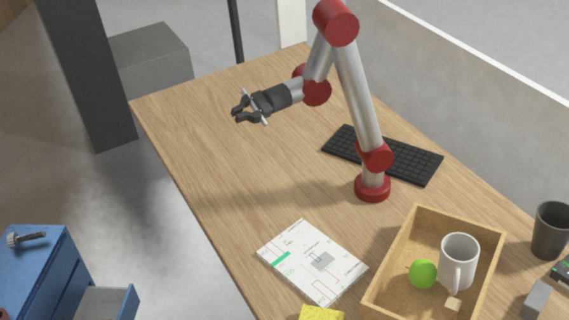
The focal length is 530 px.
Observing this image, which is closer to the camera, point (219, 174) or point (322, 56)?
point (322, 56)

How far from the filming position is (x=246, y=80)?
1786 millimetres

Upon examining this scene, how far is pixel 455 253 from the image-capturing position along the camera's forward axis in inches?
42.63

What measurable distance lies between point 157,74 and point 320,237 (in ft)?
6.106

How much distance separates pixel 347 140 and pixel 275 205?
29.8 cm

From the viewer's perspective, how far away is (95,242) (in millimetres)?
2401

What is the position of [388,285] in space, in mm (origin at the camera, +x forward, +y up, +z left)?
(1127, -265, -219)

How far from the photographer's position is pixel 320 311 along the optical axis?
1.060 metres

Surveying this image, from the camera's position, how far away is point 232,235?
1.268 metres

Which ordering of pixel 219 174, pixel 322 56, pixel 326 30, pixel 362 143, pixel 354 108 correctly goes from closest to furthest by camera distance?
pixel 326 30
pixel 322 56
pixel 354 108
pixel 362 143
pixel 219 174

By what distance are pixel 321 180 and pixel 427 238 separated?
0.315 m

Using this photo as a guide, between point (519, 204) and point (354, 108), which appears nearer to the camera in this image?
point (354, 108)

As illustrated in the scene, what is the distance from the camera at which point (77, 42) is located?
8.197 feet

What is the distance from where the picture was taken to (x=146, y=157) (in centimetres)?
283.4

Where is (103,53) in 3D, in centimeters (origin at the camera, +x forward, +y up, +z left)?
(258.9, 51.6, 87.9)

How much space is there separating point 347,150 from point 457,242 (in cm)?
46.8

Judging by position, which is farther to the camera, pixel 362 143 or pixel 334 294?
pixel 362 143

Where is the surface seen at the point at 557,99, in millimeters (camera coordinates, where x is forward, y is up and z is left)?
(1299, 147, -665)

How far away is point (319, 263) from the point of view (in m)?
1.174

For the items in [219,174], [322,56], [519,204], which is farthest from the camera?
[519,204]

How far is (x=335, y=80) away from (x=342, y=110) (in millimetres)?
168

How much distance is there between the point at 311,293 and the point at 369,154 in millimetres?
339

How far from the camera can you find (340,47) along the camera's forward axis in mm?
1027
